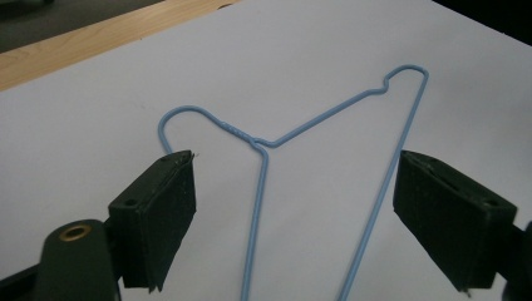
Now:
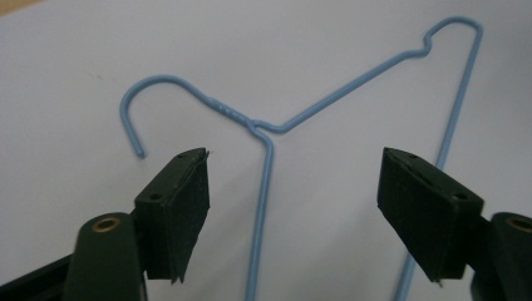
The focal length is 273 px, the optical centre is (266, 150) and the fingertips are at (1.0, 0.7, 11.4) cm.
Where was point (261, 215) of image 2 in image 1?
[256, 215]
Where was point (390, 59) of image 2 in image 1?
[357, 95]
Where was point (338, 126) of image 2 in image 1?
[317, 143]
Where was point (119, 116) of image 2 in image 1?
[157, 135]
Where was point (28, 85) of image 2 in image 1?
[91, 113]
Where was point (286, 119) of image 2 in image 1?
[279, 137]
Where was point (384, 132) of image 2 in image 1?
[353, 149]
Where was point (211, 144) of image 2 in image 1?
[222, 157]
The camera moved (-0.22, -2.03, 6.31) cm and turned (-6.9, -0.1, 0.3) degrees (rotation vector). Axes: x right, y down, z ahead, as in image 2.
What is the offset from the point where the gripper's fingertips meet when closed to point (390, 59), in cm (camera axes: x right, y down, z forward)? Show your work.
Match in image 1: (357, 95)
Lens distortion: small
Without the rotation = (357, 95) rotated by (6.9, 0.1, -0.3) degrees = (360, 59)
Disparity in x = 360 − 390 = -30 px
Pixels from centre = 360 − 266 = 94 px
Depth = (focal length × move right − pixels from centre × move ahead) ÷ disparity = (273 × (-0.22) − 94 × 6.31) ÷ (-30) = (-60.06 − 593.14) ÷ (-30) = -653.2 ÷ (-30) = 21.8 cm
Right of the camera = (x − centre x) × depth ÷ focal length = (390 − 266) × 21.8 ÷ 273 = 9.9 cm
Down from the camera = (y − centre y) × depth ÷ focal length = (59 − 150) × 21.8 ÷ 273 = -7.3 cm
Offset = (right, down, depth) − fingertips = (9.9, -7.3, 21.8) − (1.0, 0.7, 11.4) = (8.9, -8.0, 10.4) cm
If I closed now, would that point be between the fingertips? no
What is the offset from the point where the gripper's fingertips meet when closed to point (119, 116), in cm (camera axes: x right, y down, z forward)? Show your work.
Match in image 1: (157, 135)
Lens distortion: small
Without the rotation = (157, 135) rotated by (6.9, 0.1, -0.3) degrees = (156, 102)
Disparity in x = 156 − 119 = 37 px
Pixels from centre = 156 − 266 = -110 px
Depth = (focal length × move right − pixels from centre × move ahead) ÷ disparity = (273 × (-0.22) − (-110) × 6.31) ÷ 37 = (-60.06 − (-694.1)) ÷ 37 = 634.04 ÷ 37 = 17.1 cm
Right of the camera = (x − centre x) × depth ÷ focal length = (119 − 266) × 17.1 ÷ 273 = -9.2 cm
Down from the camera = (y − centre y) × depth ÷ focal length = (116 − 150) × 17.1 ÷ 273 = -2.1 cm
Offset = (right, down, depth) − fingertips = (-9.2, -2.1, 17.1) − (1.0, 0.7, 11.4) = (-10.2, -2.8, 5.7) cm
If I closed now, would that point be between the fingertips? no
